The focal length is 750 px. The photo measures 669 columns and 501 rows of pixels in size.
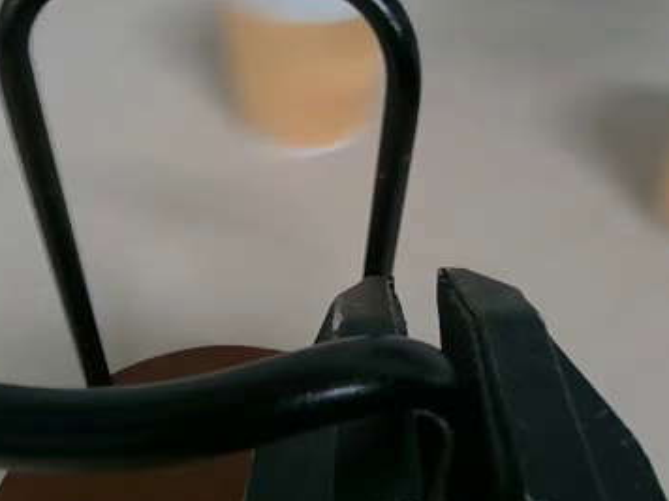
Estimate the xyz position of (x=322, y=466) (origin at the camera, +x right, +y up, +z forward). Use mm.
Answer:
(-1, -18, 62)

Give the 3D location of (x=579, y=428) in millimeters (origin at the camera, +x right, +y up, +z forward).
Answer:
(22, -16, 66)

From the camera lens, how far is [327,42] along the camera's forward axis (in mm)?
268

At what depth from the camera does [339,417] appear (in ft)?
0.203

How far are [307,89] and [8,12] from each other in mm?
186

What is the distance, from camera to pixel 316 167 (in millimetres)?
301

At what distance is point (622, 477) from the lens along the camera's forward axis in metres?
0.063

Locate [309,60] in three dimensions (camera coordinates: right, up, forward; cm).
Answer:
(-0.9, 7.0, 27.1)

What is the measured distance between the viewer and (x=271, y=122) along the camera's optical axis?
295 millimetres

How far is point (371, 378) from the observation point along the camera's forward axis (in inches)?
2.48

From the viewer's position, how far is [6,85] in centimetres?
10.8

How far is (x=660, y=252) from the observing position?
0.278 meters

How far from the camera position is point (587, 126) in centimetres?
31.9
